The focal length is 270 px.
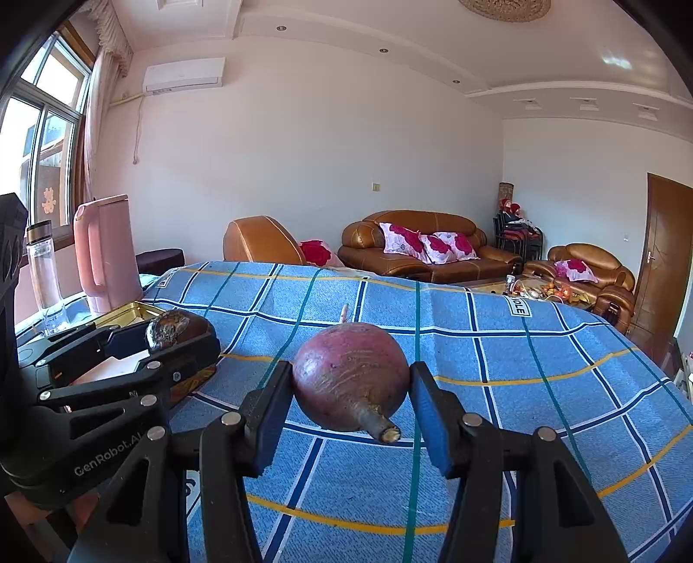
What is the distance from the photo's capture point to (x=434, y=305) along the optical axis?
13.47 inches

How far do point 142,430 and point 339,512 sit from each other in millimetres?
131

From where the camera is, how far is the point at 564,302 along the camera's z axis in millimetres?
1342

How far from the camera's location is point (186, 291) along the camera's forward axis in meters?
0.40

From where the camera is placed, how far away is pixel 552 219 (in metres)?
2.97

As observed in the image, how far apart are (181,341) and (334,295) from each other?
254mm

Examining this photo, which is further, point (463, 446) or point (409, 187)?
point (409, 187)

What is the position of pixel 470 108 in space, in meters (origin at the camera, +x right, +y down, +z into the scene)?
(1.802, -2.830, 2.911)

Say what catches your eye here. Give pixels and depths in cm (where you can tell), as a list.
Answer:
- clear bottle (43, 277)
- purple fruit (351, 377): 9.5 cm
- brown fruit (171, 327): 12.8 cm

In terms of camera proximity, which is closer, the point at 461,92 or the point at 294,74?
the point at 294,74

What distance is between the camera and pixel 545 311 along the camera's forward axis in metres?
0.32

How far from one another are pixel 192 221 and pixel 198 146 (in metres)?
0.71

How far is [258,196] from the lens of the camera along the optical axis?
7.448ft

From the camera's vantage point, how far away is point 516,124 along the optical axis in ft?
9.97

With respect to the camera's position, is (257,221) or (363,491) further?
(257,221)

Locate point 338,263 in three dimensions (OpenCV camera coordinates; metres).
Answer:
(-0.089, -0.266, 2.047)

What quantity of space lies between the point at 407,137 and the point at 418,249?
4.944 ft

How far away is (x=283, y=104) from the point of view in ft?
6.60
